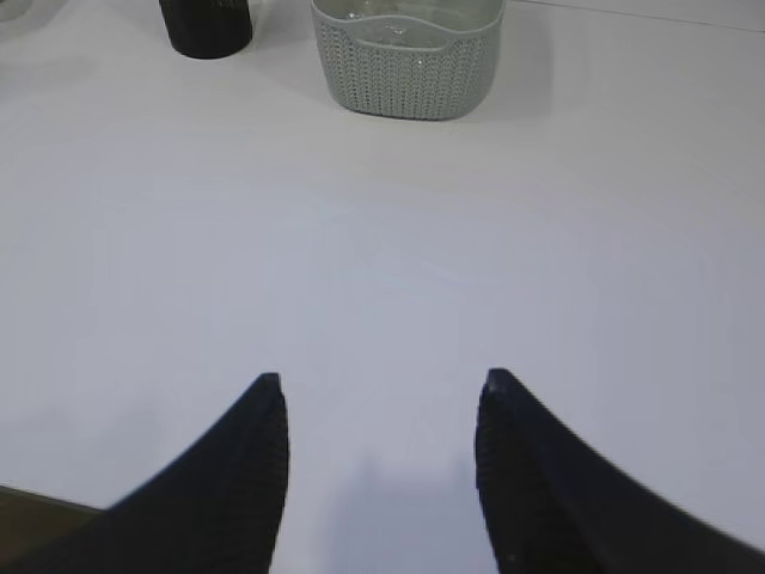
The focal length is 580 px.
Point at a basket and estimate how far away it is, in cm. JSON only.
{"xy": [404, 59], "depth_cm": 45.1}
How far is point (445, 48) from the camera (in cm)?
44.2
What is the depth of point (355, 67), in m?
0.47
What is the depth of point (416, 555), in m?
0.30
